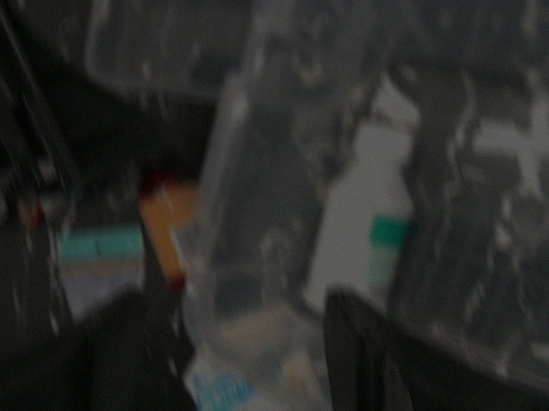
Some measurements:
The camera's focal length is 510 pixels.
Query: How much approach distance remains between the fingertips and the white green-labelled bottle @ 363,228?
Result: Approx. 8.0 cm.
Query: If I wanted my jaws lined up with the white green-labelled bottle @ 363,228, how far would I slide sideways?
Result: About 6.0 cm right.
